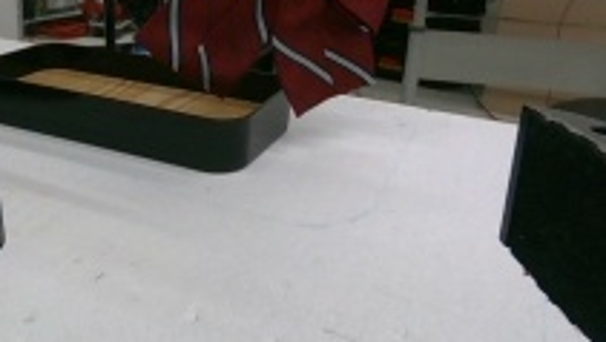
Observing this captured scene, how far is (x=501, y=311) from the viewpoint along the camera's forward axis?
0.243 meters

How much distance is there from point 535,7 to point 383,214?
2349 millimetres

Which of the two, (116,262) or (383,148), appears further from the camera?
(383,148)

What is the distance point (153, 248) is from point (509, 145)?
240 millimetres

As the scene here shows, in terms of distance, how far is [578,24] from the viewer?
2352mm

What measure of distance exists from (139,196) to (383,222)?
11.4 cm

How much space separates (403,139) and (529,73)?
1642 mm

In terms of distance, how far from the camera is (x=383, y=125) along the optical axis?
1.378ft

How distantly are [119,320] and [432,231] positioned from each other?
0.146 m

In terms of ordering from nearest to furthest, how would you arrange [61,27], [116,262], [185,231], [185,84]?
[116,262], [185,231], [185,84], [61,27]

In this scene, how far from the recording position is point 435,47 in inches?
74.26

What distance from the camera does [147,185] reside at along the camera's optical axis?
30.6cm

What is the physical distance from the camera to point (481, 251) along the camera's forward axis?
280mm

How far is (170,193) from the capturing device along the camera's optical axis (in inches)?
11.79

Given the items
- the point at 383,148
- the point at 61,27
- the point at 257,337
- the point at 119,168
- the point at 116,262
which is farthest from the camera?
the point at 61,27

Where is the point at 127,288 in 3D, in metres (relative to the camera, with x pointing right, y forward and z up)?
(-0.065, 0.227, -0.044)

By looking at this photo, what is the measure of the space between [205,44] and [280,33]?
1.61 inches

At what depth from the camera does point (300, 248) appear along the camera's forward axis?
267mm

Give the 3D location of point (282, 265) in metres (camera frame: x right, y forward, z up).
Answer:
(-0.009, 0.253, -0.037)

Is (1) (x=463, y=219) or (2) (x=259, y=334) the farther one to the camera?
(1) (x=463, y=219)

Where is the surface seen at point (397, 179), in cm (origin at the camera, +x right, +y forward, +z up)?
(4.8, 34.2, -0.4)

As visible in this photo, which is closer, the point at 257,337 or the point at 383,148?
the point at 257,337

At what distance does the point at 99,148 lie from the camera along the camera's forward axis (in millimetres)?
342
